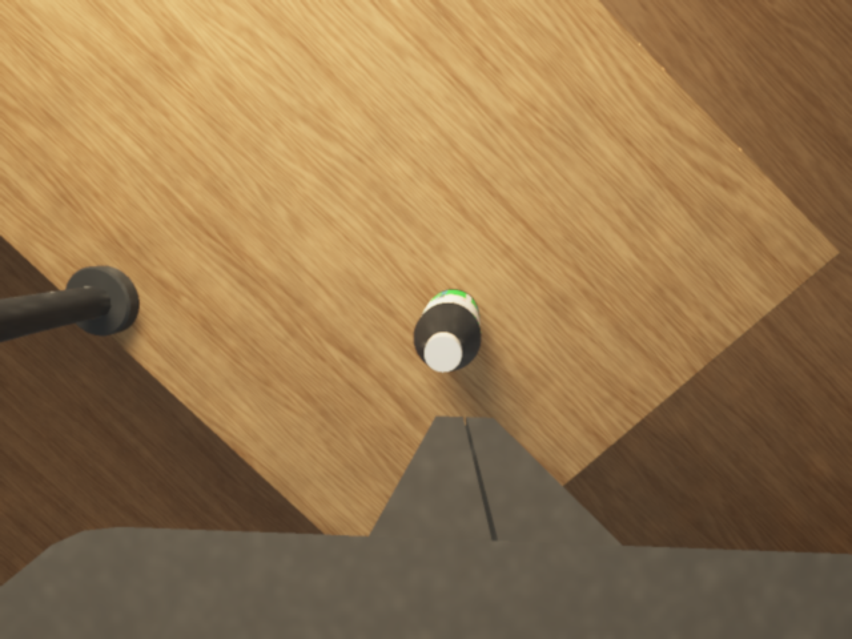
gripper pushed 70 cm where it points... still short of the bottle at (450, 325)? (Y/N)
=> N.
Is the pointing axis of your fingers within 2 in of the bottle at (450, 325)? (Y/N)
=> Y.
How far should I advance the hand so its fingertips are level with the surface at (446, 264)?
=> It's 0.445 m.
